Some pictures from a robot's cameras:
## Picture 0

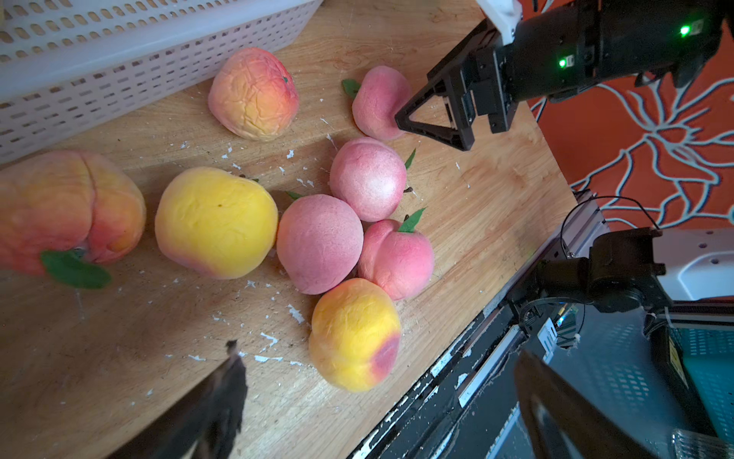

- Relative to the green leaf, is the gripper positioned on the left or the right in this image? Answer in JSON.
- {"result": "right"}
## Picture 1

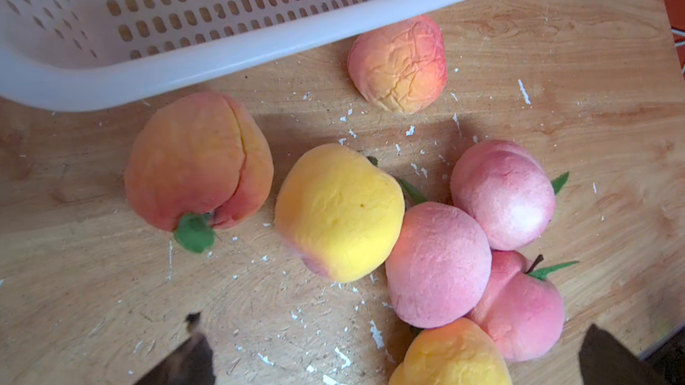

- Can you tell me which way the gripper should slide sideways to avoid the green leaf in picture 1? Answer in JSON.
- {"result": "right"}
